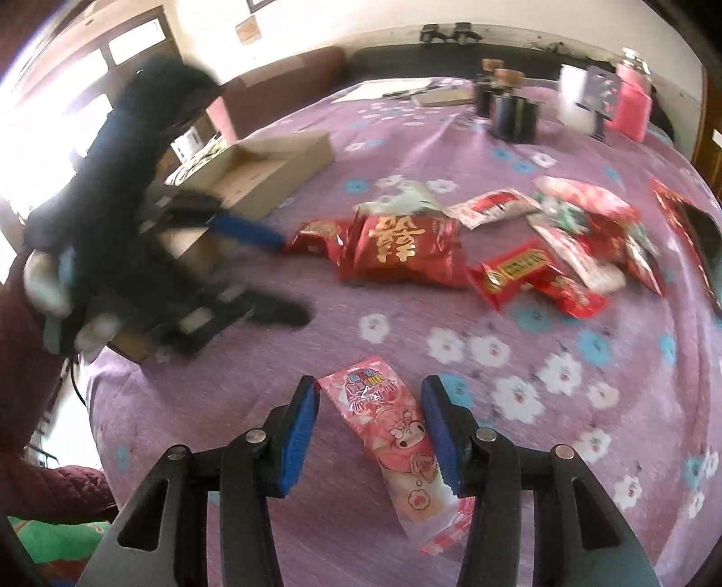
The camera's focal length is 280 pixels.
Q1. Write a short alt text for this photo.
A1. A black gripper is poised around a small wrapped packet on a table, with more wrapped packets beyond it.

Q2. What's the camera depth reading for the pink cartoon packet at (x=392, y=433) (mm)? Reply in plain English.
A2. The range from the camera to the pink cartoon packet at (x=392, y=433) is 100 mm.

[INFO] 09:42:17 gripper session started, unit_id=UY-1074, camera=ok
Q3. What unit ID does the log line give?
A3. UY-1074

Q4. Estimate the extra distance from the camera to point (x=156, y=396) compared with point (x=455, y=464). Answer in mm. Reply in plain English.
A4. Measured from the camera, point (x=156, y=396) sits behind point (x=455, y=464) by 87 mm.

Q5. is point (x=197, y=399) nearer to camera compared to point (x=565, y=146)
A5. Yes

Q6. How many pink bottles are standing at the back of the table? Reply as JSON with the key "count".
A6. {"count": 1}

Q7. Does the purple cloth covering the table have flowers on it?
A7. Yes, it does.

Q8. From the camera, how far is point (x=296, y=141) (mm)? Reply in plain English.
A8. In this image, the depth of point (x=296, y=141) is roughly 284 mm.

